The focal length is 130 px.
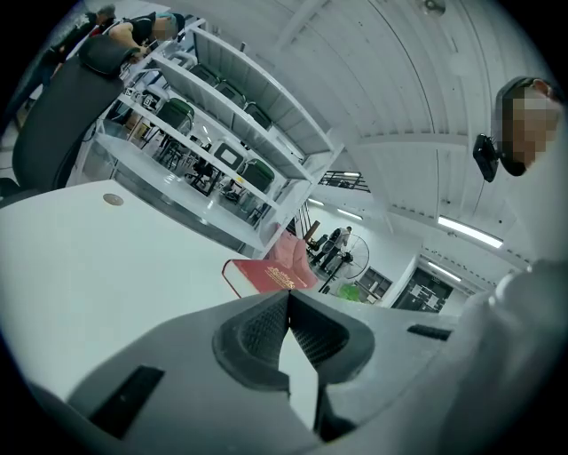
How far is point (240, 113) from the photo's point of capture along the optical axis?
2.604 feet

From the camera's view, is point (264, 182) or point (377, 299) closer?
point (264, 182)

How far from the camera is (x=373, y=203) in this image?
3560mm

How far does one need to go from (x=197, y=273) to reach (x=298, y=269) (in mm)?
1557

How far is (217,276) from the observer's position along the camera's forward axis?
28.5cm

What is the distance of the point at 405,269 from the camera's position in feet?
9.276

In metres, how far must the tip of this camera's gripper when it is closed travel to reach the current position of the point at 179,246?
0.314

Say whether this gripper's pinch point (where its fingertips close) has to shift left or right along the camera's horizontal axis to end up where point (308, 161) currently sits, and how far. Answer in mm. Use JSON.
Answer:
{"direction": "right", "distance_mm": 298}

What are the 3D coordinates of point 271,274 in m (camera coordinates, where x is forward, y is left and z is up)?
(0.378, 0.044, -0.147)

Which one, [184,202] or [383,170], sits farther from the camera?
[383,170]

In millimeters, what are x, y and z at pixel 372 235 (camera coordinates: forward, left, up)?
(3942, -2830, -351)

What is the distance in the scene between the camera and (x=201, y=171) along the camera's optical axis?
2.836m

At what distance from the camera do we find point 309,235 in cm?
439.4

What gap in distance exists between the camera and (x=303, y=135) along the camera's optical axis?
1332 millimetres

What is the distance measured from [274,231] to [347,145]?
183.9cm

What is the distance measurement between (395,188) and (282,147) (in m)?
2.710

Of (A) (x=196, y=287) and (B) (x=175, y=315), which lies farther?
(A) (x=196, y=287)

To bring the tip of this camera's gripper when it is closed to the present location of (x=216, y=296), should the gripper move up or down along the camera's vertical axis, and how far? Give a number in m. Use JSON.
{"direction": "down", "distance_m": 0.091}

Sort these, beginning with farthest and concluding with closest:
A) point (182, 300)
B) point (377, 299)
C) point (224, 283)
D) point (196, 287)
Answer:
point (377, 299) → point (224, 283) → point (196, 287) → point (182, 300)

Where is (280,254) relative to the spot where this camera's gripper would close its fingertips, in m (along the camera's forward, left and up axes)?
(1.366, 0.067, -0.286)

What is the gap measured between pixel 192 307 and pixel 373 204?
14.654ft

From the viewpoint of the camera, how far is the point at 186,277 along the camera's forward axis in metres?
0.216

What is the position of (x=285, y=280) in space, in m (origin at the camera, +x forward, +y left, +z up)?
(0.398, 0.002, -0.175)

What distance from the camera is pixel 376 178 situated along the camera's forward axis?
7.854 feet

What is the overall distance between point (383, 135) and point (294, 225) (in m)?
3.876

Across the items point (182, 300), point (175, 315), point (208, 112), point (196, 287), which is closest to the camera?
point (175, 315)

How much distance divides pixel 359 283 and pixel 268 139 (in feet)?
13.603
